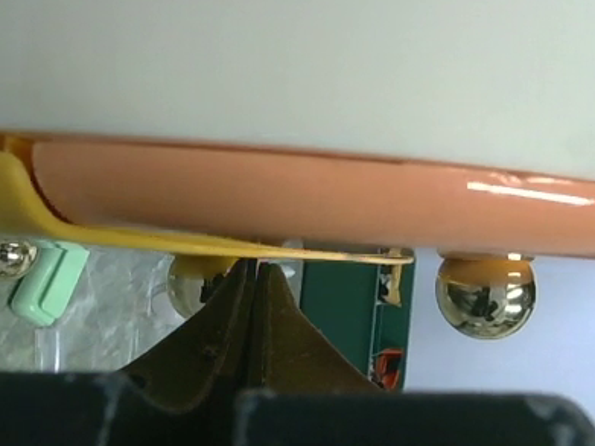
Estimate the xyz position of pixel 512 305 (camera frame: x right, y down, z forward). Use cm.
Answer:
(4.8, 1.8, 13.4)

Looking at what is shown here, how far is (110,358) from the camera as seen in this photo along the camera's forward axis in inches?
13.63

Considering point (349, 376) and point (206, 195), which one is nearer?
point (206, 195)

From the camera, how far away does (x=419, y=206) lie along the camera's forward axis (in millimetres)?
57

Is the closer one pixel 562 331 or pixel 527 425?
pixel 527 425

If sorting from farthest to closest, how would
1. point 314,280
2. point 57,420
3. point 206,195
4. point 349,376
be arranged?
1. point 314,280
2. point 349,376
3. point 206,195
4. point 57,420

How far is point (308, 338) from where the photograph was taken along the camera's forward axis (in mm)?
94

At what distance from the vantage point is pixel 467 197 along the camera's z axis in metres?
0.06

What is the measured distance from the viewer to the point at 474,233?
0.06m

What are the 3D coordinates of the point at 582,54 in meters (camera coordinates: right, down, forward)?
(0.029, -0.017, 0.061)

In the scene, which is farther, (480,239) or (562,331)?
(562,331)

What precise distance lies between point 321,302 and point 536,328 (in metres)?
0.43

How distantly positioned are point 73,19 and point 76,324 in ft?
0.96

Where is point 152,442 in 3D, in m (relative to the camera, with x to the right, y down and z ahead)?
(-0.011, 0.017, 0.046)

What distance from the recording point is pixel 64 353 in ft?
1.01

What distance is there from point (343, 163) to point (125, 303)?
0.33 metres

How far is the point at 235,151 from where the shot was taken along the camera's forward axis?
5.2 cm

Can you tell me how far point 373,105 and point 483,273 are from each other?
0.09m

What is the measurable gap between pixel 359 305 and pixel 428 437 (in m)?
0.59

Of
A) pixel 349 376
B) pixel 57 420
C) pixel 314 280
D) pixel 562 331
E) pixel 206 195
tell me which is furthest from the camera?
pixel 562 331

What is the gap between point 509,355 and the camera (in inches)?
36.60

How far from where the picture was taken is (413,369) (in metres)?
1.00
